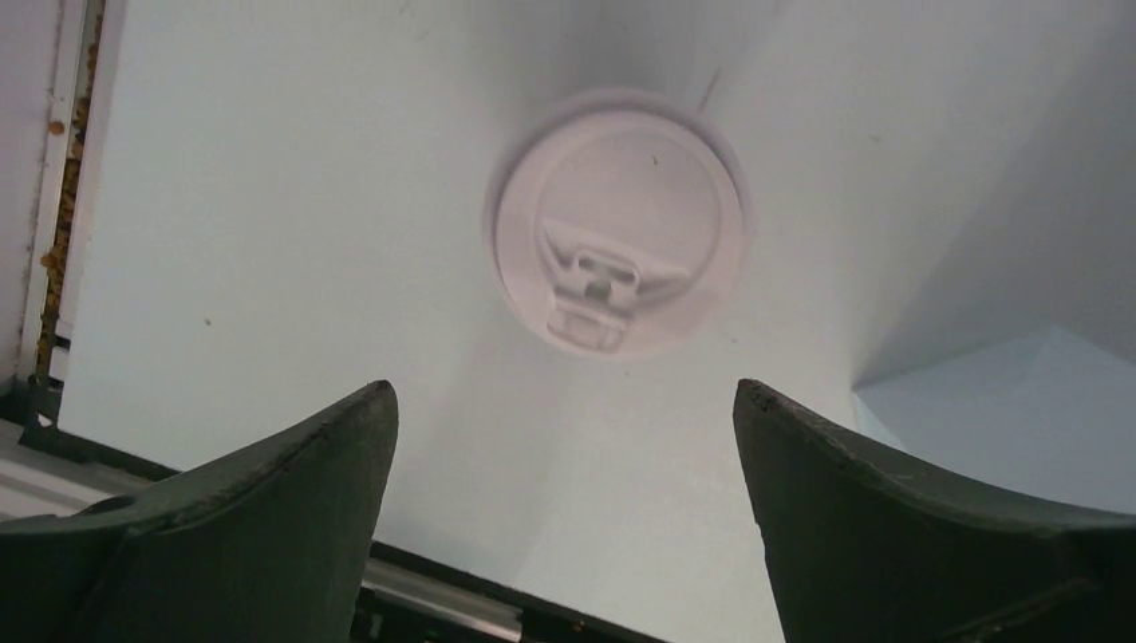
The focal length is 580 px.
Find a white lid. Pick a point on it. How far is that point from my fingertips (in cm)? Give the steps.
Where the fingertips would meet: pixel (565, 392), depth ≈ 14.9 cm
White lid: pixel (616, 231), depth ≈ 18.2 cm
Forward = object depth − fingertip depth = 18.2 − 14.9 = 3.3 cm
Right of the fingertips ≈ 1.6 cm
Down from the fingertips ≈ -4.7 cm
Straight-line distance = √(forward² + right² + down²) = √(3.3² + 1.6² + (-4.7)²) = 6.0 cm
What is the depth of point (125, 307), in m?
0.299
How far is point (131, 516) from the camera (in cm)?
6.7
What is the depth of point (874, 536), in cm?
8.1
